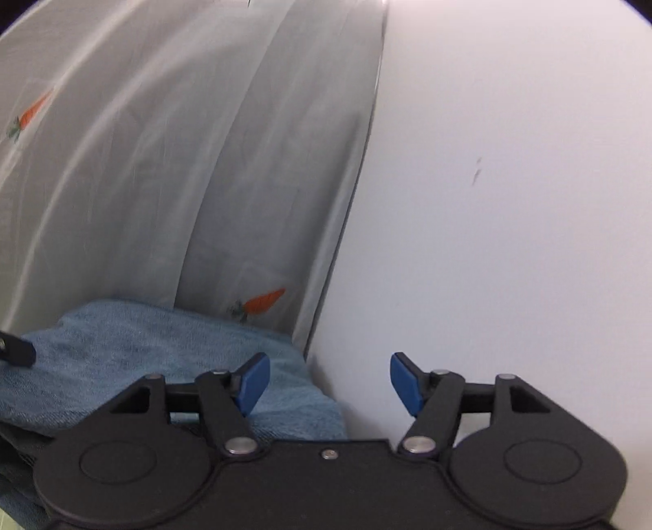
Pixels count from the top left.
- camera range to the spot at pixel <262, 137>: 26.1 cm
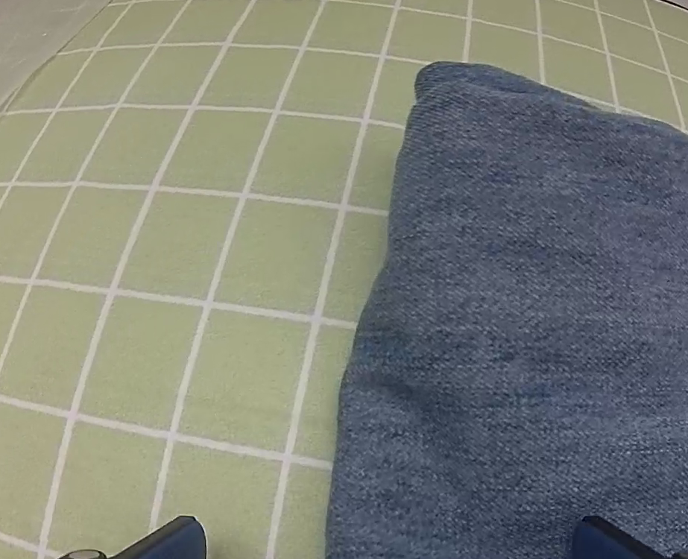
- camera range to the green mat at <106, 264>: 19.1 cm
